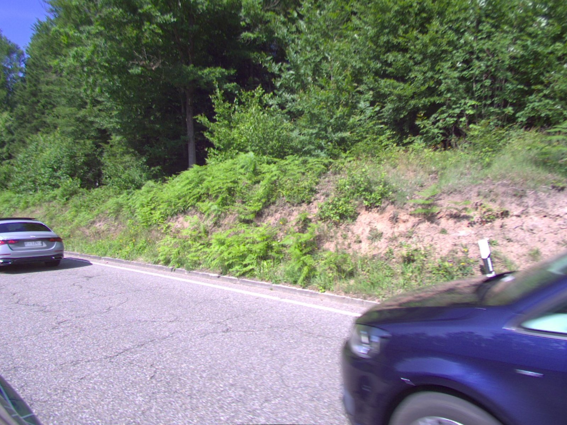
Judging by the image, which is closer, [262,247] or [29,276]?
[262,247]

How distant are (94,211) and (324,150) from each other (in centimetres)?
1321

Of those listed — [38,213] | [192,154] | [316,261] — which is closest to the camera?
[316,261]

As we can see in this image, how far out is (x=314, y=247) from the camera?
756cm

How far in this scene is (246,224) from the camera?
31.4 ft

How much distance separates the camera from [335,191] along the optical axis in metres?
8.58

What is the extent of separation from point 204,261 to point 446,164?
6.22 metres

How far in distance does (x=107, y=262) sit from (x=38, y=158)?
72.5ft

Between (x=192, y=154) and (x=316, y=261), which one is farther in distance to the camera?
(x=192, y=154)

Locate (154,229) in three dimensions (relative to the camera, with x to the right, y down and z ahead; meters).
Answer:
(-4.61, 0.59, 12.52)

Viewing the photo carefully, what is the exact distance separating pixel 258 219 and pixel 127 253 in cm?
504

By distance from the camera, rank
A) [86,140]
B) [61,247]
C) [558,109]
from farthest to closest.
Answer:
[86,140] > [61,247] > [558,109]

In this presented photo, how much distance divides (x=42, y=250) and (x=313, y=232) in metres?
6.52

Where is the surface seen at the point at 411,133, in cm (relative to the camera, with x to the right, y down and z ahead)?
(453, -272, 1254)

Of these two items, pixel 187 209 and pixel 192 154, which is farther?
pixel 192 154

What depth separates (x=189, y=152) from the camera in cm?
1860

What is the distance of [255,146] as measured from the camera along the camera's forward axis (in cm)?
1330

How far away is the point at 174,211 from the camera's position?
12.8m

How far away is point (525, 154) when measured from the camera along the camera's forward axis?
681cm

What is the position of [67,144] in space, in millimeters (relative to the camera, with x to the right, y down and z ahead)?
(-18272, -5569, 29570)

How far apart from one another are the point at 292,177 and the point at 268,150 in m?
2.59

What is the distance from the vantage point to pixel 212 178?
11.2m

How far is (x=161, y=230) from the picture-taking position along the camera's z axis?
39.1ft
